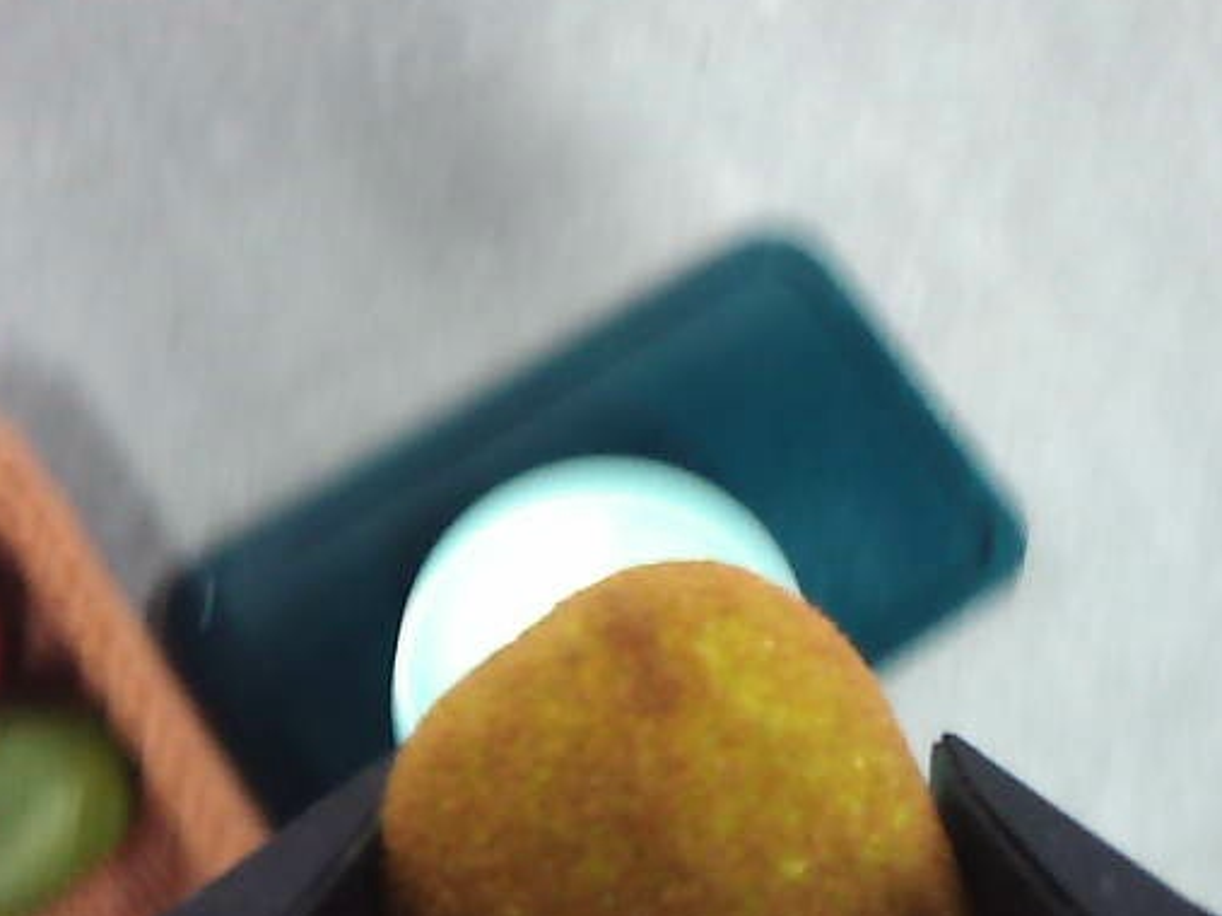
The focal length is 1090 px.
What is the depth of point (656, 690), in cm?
9.8
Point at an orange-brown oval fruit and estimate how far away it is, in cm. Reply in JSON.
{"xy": [680, 854], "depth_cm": 9.2}
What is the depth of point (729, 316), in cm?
40.9
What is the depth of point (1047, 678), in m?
0.393
